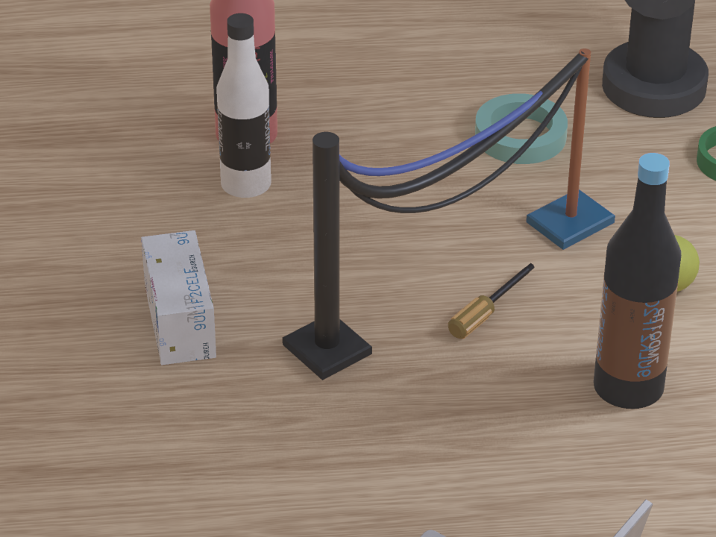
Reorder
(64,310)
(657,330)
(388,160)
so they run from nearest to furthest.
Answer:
(657,330) → (64,310) → (388,160)

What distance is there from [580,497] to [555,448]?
7.3 cm

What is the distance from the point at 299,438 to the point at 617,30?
2.807 ft

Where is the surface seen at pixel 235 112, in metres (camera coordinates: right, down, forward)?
(-0.141, -0.179, 2.549)

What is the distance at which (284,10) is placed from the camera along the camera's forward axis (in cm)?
293.0

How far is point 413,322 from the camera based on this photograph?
8.075ft

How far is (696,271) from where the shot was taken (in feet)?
8.13

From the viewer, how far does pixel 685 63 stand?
275.4 centimetres

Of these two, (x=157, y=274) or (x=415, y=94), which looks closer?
(x=157, y=274)

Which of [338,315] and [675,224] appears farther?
[675,224]

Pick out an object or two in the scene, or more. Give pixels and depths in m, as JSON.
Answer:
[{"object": "screwdriver", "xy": [481, 308], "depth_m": 2.444}, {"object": "box", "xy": [178, 297], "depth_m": 2.380}]

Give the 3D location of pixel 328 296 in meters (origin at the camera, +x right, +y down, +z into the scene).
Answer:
(-0.031, 0.030, 2.357)

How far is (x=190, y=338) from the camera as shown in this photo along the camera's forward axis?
2390mm

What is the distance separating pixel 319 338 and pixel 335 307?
48mm

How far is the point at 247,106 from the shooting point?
2.54 m

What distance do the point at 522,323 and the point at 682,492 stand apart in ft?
0.98

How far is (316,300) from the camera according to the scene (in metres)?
2.37

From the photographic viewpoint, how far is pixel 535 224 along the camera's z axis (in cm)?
257.9
